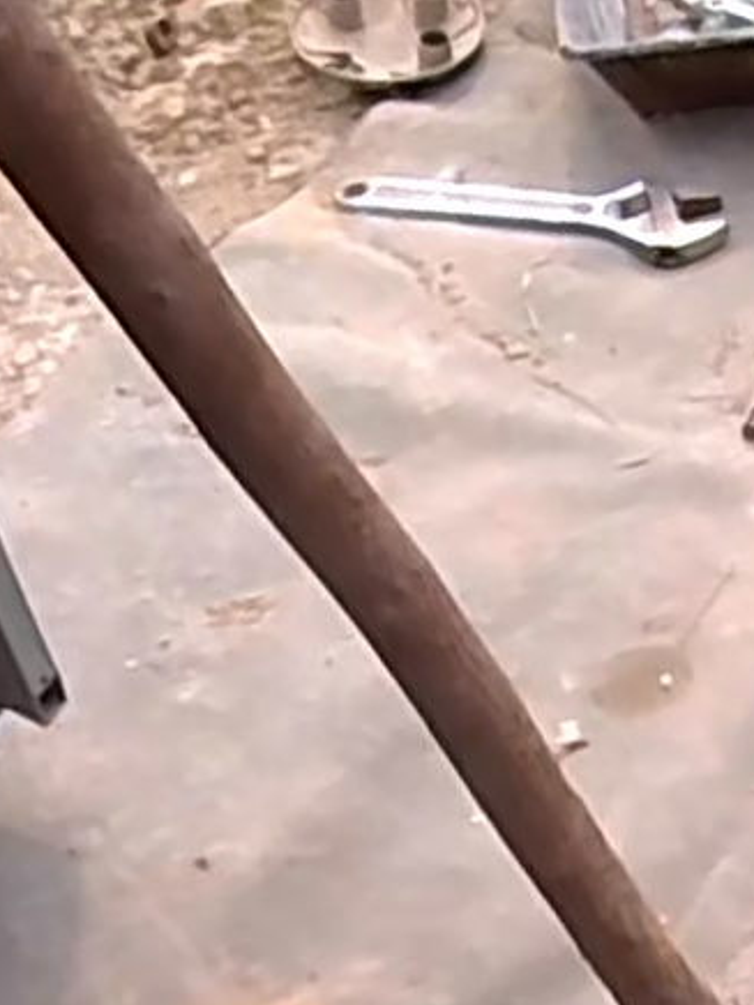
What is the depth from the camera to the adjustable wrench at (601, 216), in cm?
114.4
